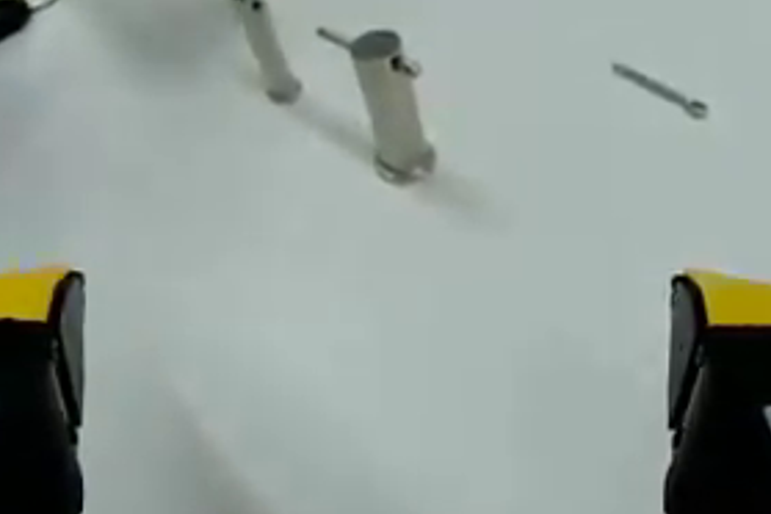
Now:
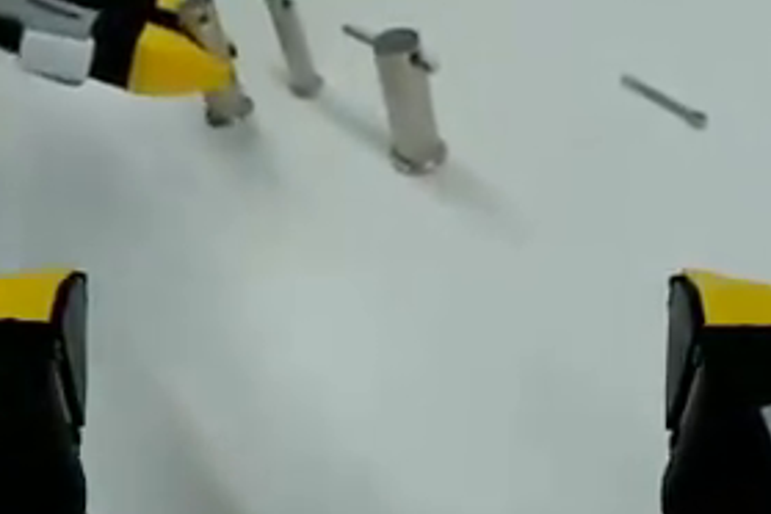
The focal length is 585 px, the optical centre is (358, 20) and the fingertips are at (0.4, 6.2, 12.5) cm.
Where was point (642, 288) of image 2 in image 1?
[639, 284]
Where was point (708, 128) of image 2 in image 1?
[707, 117]
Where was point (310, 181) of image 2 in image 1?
[294, 187]
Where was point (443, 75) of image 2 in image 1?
[424, 78]
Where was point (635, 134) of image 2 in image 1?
[629, 126]
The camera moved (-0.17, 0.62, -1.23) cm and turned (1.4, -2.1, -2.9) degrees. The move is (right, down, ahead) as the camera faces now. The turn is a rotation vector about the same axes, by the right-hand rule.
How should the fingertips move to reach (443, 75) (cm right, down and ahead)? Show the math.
Match in image 1: (424, 78)
Lens distortion: too large to triangulate
Estimated depth ≈ 31.3 cm
Right of the camera = (x - centre x) * depth / focal length = (443 - 358) * 31.3 / 585 = 4.5 cm
Down from the camera = (y - centre y) * depth / focal length = (75 - 20) * 31.3 / 585 = 2.9 cm
From the fingertips = (right, down, depth) - fingertips = (4.5, 2.9, 31.3) - (0.4, 6.2, 12.5) = (4.1, -3.3, 18.8) cm
Is that point where the fingertips would close? no
